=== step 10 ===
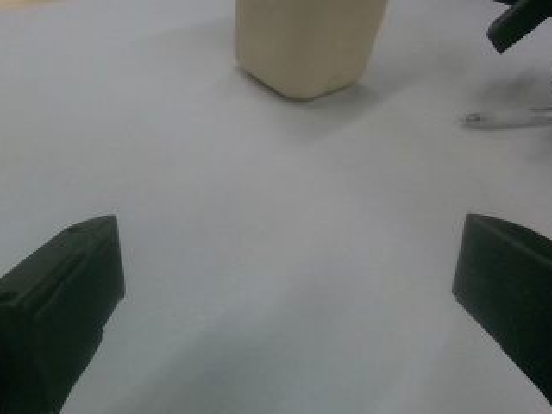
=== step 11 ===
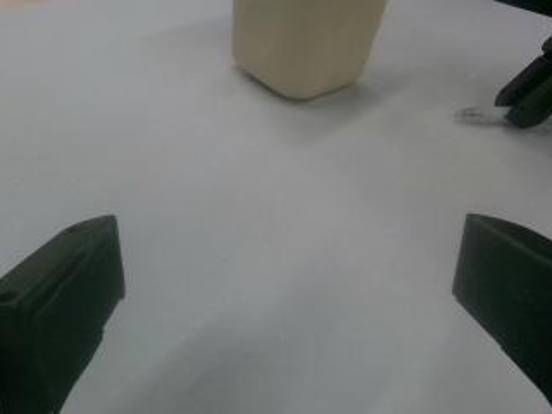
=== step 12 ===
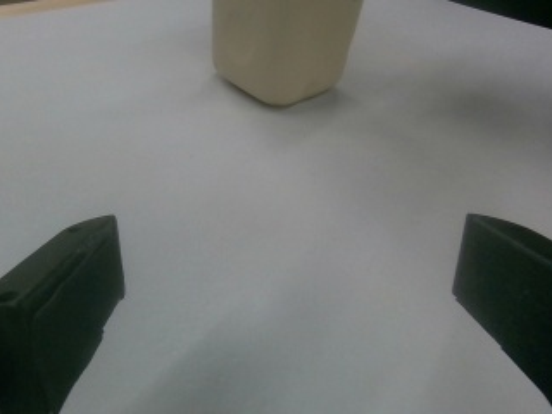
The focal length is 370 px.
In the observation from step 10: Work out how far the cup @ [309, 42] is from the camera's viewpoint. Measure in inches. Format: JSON {"estimate_in": 8.8}
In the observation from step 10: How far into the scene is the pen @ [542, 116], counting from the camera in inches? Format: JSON {"estimate_in": 11.5}
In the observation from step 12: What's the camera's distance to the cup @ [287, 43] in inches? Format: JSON {"estimate_in": 8.8}
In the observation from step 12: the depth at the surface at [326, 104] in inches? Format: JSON {"estimate_in": 10.8}
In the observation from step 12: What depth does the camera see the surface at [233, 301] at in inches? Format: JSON {"estimate_in": 5.9}
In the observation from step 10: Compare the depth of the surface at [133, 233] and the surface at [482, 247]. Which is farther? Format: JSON {"estimate": "surface at [133, 233]"}
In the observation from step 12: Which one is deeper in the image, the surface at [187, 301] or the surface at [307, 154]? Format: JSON {"estimate": "surface at [307, 154]"}
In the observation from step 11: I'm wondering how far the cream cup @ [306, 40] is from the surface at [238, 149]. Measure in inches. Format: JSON {"estimate_in": 3.0}
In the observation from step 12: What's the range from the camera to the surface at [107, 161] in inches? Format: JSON {"estimate_in": 7.8}
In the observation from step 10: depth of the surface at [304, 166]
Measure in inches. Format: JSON {"estimate_in": 8.3}
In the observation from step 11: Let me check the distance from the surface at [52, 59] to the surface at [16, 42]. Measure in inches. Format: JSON {"estimate_in": 1.6}
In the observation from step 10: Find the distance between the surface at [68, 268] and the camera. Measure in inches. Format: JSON {"estimate_in": 2.6}
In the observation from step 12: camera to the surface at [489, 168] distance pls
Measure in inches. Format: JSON {"estimate_in": 9.6}
